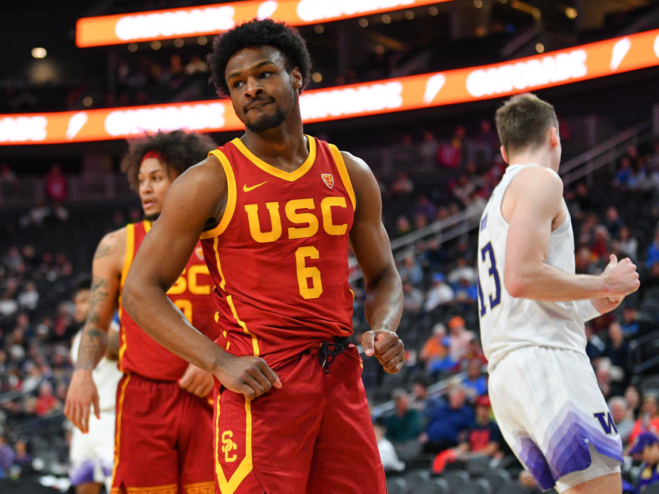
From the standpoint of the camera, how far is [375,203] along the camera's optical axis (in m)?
3.16

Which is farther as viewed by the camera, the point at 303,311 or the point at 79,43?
the point at 79,43

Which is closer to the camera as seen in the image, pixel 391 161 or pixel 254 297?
pixel 254 297

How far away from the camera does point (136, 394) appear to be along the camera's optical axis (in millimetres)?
4142

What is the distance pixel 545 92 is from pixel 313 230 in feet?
66.3

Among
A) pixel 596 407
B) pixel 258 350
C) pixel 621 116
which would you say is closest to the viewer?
pixel 258 350

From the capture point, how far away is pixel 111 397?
6506 millimetres

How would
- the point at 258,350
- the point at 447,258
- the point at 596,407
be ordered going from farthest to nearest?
the point at 447,258, the point at 596,407, the point at 258,350

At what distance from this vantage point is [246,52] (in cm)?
290

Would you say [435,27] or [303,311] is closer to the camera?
[303,311]

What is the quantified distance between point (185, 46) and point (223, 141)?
531 centimetres

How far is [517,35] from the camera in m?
23.8

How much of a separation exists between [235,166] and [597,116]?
2071 cm

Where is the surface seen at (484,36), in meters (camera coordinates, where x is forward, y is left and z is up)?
(24.65, -4.64, 6.29)

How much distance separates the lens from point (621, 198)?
15.5 m

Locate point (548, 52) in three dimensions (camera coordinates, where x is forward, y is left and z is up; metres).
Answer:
(20.77, -5.51, 4.90)

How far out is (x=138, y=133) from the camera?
5.03 m

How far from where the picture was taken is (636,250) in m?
12.8

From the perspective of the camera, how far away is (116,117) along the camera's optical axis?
2651 cm

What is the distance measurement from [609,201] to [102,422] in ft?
38.9

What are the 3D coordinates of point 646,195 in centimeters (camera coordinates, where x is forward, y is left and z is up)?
(1508, -579, 93)

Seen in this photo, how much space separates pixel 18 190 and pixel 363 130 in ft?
37.5

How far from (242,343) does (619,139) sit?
60.3ft
